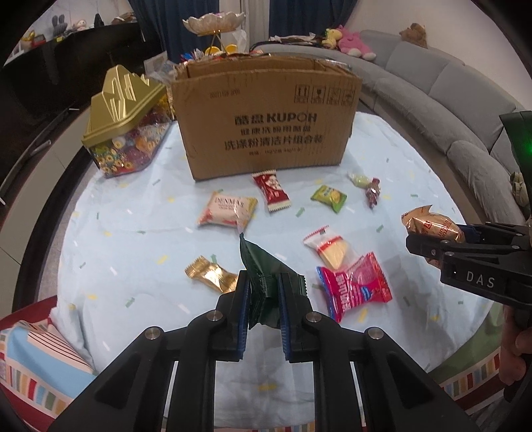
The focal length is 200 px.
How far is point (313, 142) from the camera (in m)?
0.261
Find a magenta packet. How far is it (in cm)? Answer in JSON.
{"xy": [352, 287], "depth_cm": 16.8}
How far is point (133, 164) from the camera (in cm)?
29.6
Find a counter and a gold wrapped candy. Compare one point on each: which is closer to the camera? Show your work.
Counter: at (132, 232), depth ~ 23.4 cm
Gold wrapped candy: at (212, 277), depth ~ 19.5 cm
Compare the depths: 19.5 < 23.4
Closer to the camera: gold wrapped candy
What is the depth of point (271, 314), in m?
0.109
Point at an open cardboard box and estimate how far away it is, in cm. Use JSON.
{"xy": [266, 130], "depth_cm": 23.4}
